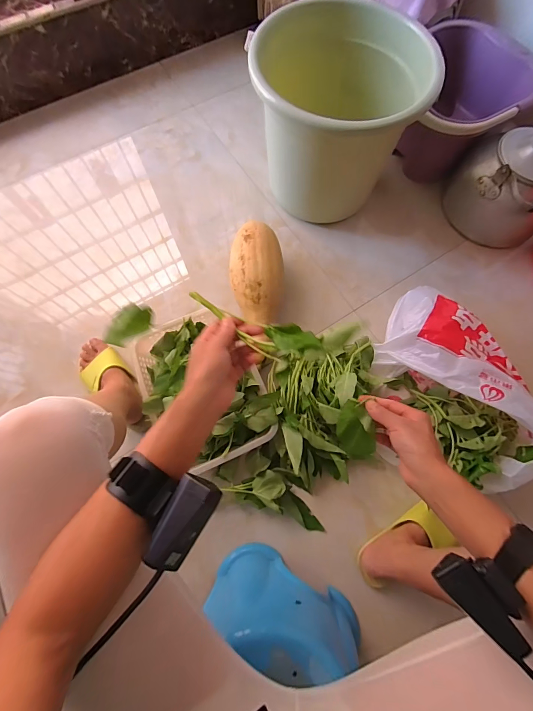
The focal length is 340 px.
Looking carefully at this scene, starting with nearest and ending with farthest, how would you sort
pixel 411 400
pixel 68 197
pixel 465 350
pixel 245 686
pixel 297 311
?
pixel 245 686 < pixel 465 350 < pixel 411 400 < pixel 297 311 < pixel 68 197

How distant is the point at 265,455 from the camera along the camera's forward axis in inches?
27.27

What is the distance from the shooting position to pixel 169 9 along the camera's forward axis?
2.946 ft

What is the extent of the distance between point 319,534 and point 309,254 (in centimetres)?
61.4

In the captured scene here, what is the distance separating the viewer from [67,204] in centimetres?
208.9

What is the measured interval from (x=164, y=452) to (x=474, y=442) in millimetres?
548

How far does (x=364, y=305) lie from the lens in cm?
79.1

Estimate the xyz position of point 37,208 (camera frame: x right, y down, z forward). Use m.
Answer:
(-1.372, -0.891, 1.972)

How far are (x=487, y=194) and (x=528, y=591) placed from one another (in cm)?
75.4

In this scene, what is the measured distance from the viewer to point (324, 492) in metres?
0.683

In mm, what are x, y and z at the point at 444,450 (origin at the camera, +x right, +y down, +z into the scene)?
(340, 177, 648)

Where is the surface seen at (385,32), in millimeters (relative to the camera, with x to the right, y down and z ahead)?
(234, -634, 607)

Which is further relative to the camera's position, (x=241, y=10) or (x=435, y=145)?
(x=241, y=10)

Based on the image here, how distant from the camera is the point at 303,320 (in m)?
0.794

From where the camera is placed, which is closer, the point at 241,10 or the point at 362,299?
the point at 362,299

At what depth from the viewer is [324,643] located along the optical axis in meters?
0.483

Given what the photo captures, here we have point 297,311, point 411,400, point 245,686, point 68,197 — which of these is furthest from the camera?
point 68,197

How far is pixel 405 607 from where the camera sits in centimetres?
60.7

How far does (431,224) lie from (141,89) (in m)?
0.960

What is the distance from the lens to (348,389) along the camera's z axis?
632 millimetres

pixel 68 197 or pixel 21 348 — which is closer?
pixel 21 348

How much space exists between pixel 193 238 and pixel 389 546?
0.784 m

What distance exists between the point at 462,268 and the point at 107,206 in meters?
2.264
